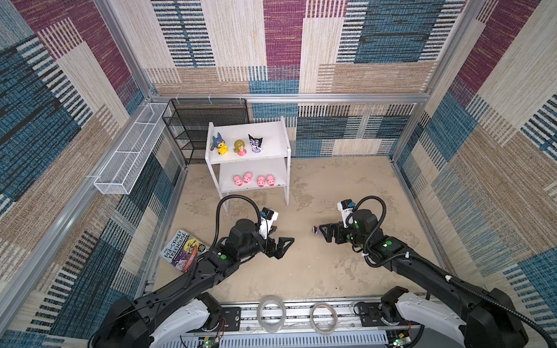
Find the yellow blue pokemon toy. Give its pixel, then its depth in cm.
(218, 143), 75.0 cm
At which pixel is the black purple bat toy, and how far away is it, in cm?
(255, 143), 74.6 cm
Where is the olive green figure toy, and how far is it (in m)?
(239, 144), 0.752 m
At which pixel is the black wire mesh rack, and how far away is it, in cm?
(189, 120), 106.4 cm
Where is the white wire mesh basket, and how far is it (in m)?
(119, 175), 0.717 m
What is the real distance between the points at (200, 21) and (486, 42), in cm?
93.5
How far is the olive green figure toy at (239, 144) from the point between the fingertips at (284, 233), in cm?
34.9
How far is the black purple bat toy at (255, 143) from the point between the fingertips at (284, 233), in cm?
33.1
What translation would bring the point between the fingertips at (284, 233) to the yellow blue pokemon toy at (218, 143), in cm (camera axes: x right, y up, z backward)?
-22.4, 31.5, 2.9
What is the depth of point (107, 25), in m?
0.730
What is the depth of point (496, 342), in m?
0.399
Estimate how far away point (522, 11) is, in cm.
59.2
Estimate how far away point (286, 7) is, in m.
0.719
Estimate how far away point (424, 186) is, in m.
1.023
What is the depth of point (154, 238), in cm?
98.3
